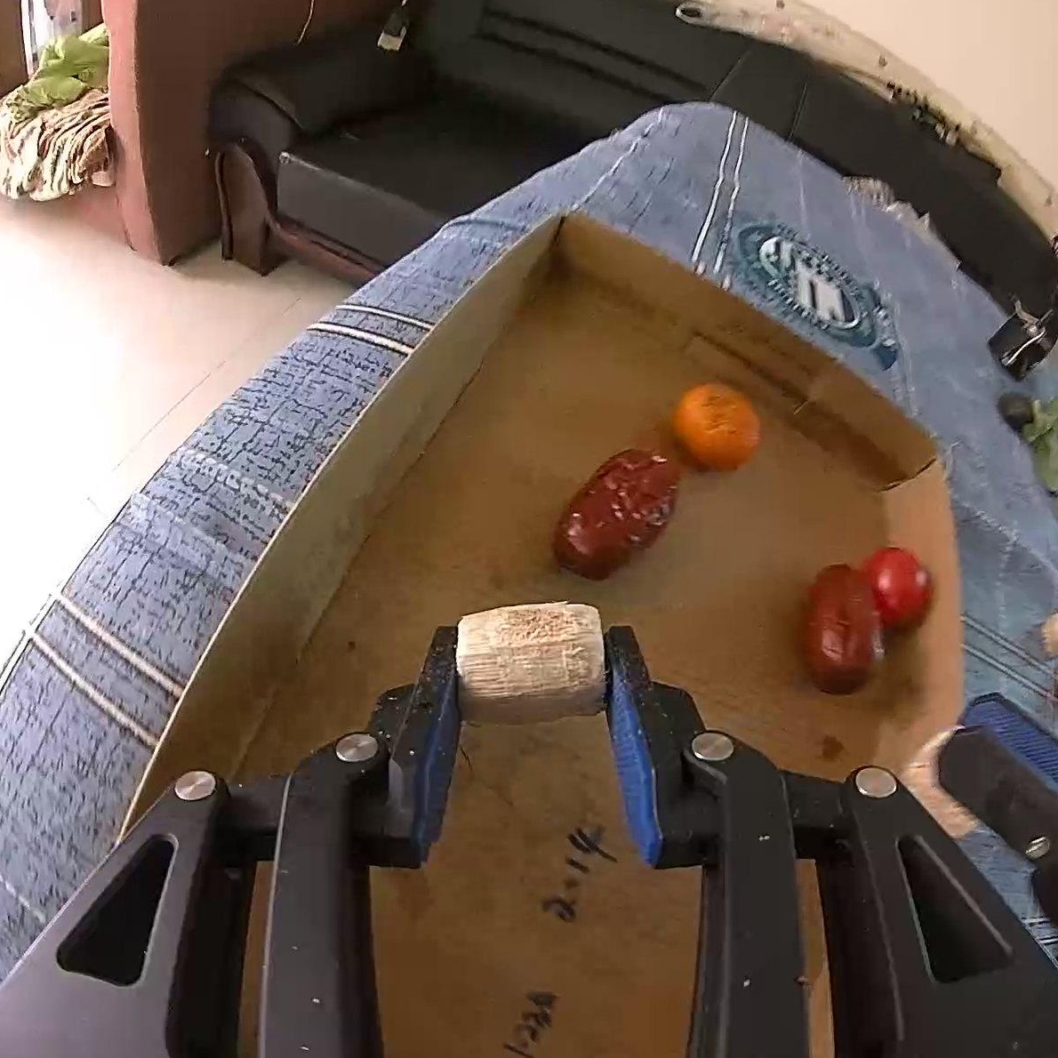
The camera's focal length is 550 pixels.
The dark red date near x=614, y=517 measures 2.5 centimeters across.
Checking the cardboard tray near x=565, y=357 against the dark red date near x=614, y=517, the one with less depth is the dark red date.
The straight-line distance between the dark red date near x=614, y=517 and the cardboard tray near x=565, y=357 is 8.3 centimeters.
